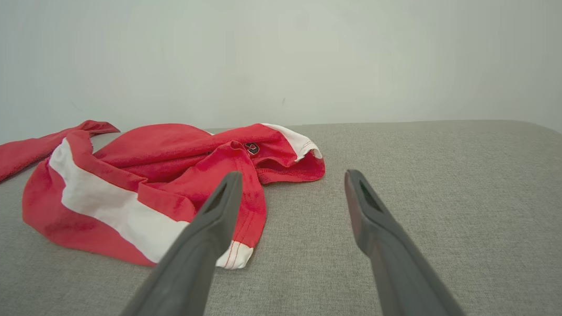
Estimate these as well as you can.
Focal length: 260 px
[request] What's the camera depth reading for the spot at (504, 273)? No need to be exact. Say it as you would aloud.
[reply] seventeen centimetres
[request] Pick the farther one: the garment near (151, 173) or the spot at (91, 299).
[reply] the garment near (151, 173)
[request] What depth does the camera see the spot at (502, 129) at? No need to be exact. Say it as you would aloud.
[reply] thirty-seven centimetres
